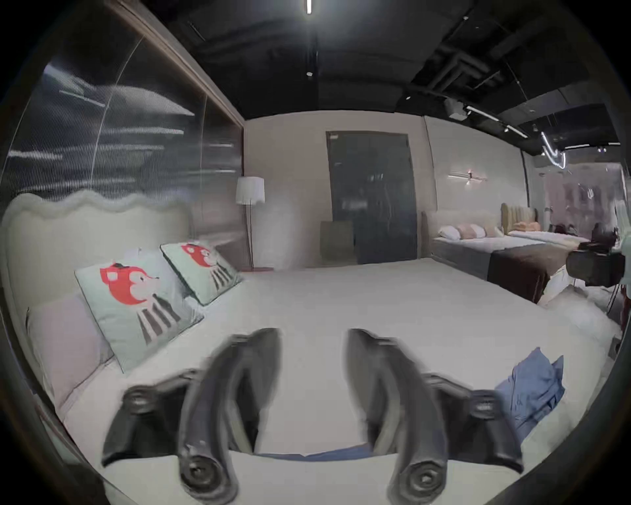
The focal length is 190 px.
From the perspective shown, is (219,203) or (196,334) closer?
(196,334)

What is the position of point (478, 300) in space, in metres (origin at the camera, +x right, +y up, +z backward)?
(0.685, -0.206, -0.578)

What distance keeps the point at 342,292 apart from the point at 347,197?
2.231 metres

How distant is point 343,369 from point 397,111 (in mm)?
3836

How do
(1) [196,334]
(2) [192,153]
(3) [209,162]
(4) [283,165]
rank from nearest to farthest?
(1) [196,334]
(2) [192,153]
(3) [209,162]
(4) [283,165]

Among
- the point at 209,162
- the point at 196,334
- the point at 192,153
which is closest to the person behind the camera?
the point at 196,334

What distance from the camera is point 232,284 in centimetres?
103.9

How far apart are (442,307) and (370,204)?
2.480m

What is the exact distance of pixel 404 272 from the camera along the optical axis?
1.079 m

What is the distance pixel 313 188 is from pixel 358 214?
81.8 centimetres

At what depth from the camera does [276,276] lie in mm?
1220

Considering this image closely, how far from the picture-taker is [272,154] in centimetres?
270.2

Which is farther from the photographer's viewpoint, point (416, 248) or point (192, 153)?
point (416, 248)

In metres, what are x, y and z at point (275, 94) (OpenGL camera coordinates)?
(-0.716, 2.811, -2.506)

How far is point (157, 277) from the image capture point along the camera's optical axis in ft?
1.838

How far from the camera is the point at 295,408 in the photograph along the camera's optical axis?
28.3 centimetres

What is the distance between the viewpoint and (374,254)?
9.770 feet

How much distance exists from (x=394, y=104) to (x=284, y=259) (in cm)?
322.3

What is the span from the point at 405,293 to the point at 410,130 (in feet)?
10.681

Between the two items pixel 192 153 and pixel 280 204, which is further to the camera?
pixel 280 204

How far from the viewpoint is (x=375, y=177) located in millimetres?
2770

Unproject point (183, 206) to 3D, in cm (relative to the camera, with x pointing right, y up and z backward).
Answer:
(-108.9, 37.0, -125.5)

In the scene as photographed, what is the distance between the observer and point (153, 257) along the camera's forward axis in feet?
2.068
